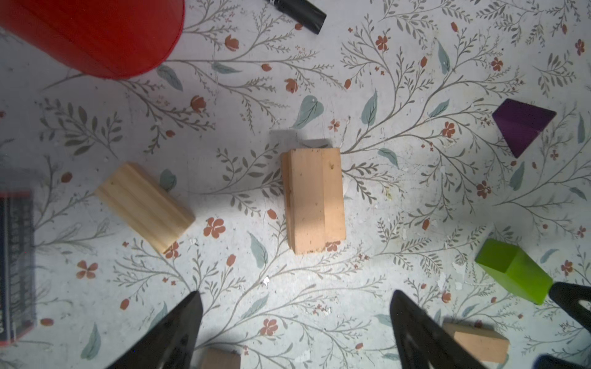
In a left-to-right scan of the image, is the green block located at x=505, y=262 met before or after the midpoint? Return JSON. Answer: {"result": "after"}
Would pulling the pale wood block located at x=132, y=194 toward the green block located at x=505, y=262 mean dragging it to the left in the image? Return JSON. Answer: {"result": "no"}
If a hand at the photo's centre retreats from the pale wood block located at x=132, y=194, does it go right or left? Return JSON. Answer: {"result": "right"}
